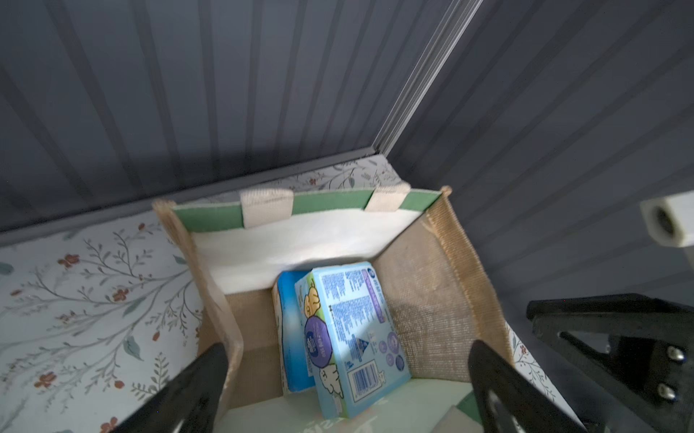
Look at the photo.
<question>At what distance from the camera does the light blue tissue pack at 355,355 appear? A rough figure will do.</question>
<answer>251 mm</answer>
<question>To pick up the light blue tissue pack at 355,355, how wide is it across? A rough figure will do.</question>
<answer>106 mm</answer>
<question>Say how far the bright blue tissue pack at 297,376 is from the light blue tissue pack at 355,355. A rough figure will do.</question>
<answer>76 mm</answer>
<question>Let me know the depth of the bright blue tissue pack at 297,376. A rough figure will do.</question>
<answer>274 mm</answer>
